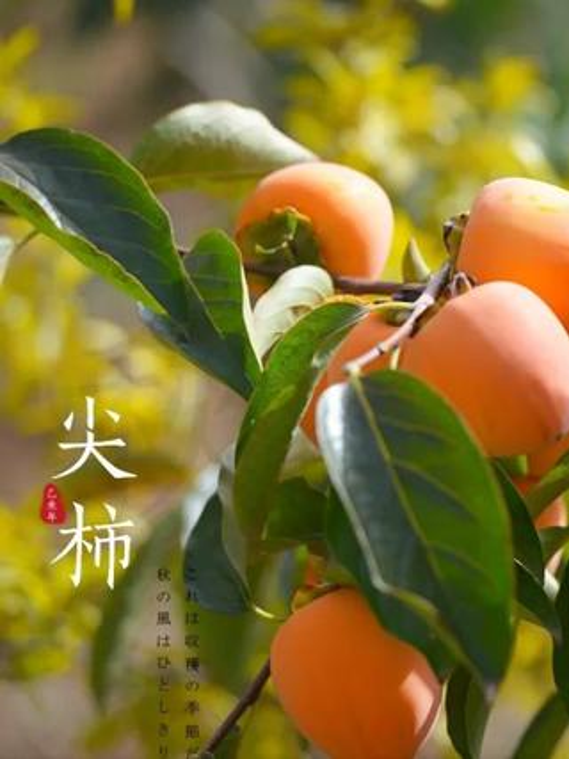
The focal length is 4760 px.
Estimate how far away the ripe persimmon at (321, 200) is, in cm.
170.4
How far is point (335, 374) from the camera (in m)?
1.544
